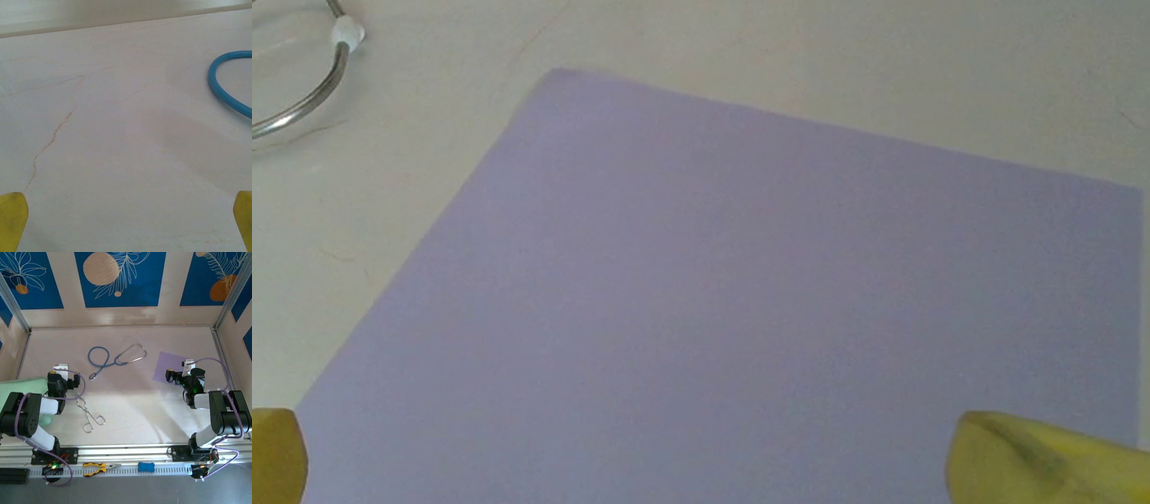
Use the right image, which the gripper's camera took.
Q: The sheet at (752,362) — left of the gripper or not? (yes/no)
A: no
Q: Looking down the gripper's axis, how far ahead of the tips is the sheet at (752,362)?
A: About 2.6 inches along the axis.
